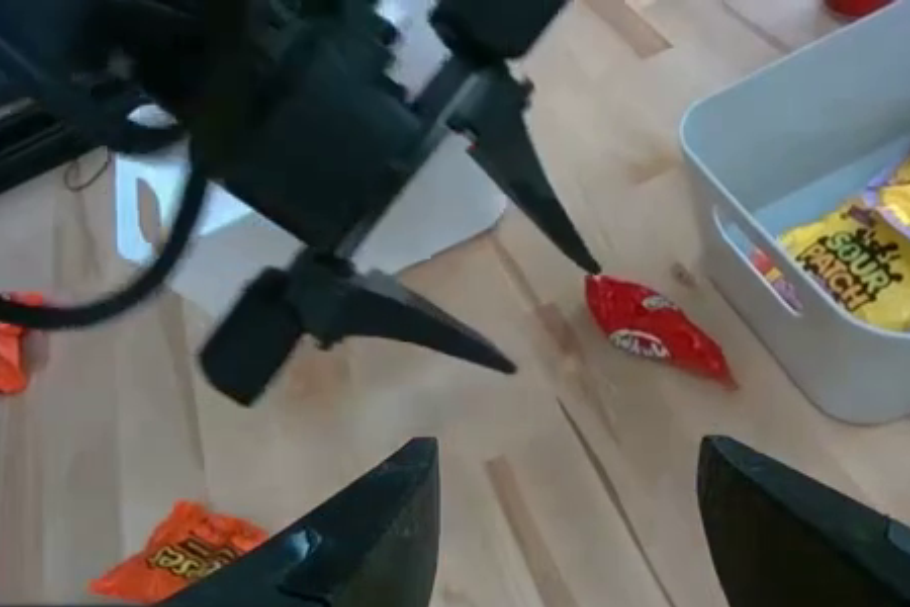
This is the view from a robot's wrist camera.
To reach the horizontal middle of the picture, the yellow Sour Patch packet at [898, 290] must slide left.
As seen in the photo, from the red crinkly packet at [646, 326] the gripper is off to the left.
